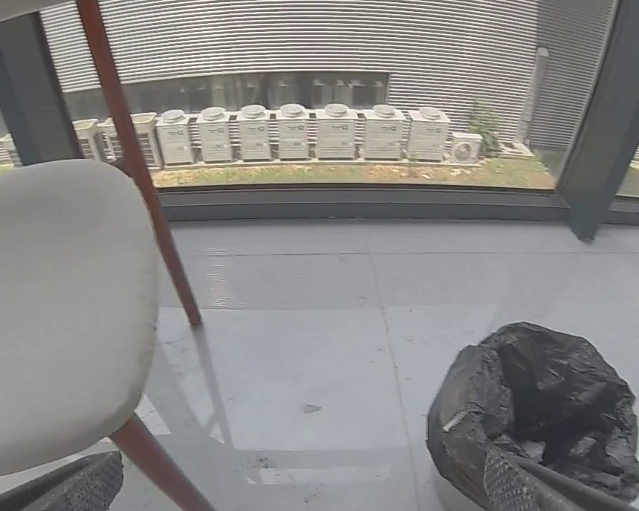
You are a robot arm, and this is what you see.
The front-to-back separation from the spot at (x=566, y=307) back to the spot at (x=546, y=145) is 183 millimeters.
The estimated distance from the spot at (x=627, y=448) to the spot at (x=566, y=307) is 544 millimeters.
The spot at (x=359, y=64) is at a depth of 838 millimeters.
For the spot at (x=627, y=448) versus the spot at (x=254, y=40), closer to the camera is the spot at (x=627, y=448).
Seen from the camera, the spot at (x=177, y=359) lies further off than the spot at (x=206, y=428) by about 95 millimeters.
